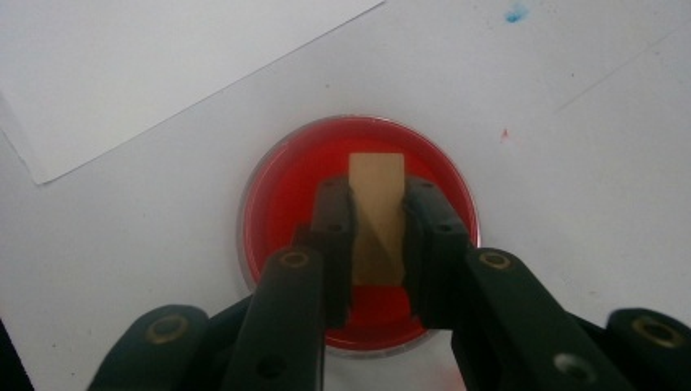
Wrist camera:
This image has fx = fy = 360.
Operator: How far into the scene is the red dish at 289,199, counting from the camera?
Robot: 11.6 cm
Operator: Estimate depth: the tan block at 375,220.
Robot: 9.2 cm
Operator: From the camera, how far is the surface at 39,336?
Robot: 10.9 cm
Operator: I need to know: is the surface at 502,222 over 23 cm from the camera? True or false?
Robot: False
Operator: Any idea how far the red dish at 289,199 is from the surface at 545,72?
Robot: 12.4 cm
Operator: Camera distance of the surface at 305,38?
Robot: 14.4 cm
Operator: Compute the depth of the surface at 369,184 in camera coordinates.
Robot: 9.2 cm
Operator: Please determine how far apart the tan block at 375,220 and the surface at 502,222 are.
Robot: 6.6 cm
